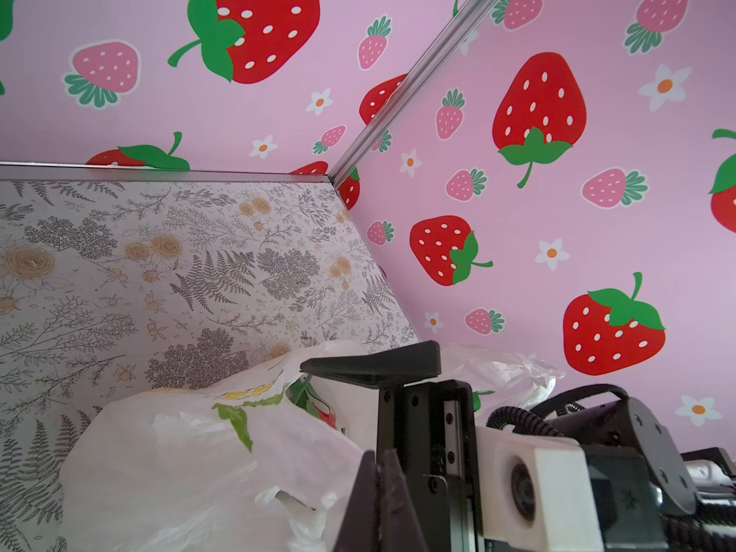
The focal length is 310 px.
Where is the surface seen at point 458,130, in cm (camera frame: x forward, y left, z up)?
(71.3, -20.8, 30.9)

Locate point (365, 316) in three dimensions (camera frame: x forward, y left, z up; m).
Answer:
(0.723, 0.004, -0.092)

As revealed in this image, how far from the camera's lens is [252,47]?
485mm

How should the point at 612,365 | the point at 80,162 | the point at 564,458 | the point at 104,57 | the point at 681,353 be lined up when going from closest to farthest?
the point at 564,458, the point at 104,57, the point at 80,162, the point at 681,353, the point at 612,365

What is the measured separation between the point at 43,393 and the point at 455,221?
743mm

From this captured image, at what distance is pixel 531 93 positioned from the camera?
615mm

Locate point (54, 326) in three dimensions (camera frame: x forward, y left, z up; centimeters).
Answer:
(37.2, 36.3, -5.5)

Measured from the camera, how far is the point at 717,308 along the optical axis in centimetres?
51.1

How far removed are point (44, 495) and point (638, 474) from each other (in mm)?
482

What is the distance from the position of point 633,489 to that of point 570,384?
695 mm

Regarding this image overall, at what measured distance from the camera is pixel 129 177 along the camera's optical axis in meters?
0.52

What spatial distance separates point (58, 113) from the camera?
0.42 meters

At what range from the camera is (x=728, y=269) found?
1.621ft

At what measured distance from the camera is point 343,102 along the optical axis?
2.286 feet

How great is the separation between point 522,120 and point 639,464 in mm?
674

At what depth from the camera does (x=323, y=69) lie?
0.59 metres

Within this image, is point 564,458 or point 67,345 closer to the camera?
point 564,458

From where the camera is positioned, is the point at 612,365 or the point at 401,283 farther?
the point at 401,283

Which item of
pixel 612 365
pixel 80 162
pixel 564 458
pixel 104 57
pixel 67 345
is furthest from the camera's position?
pixel 612 365

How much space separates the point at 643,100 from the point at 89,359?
894 mm

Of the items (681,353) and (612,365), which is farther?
(612,365)

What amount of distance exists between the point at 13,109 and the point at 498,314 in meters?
0.86

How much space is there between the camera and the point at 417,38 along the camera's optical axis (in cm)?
65.3
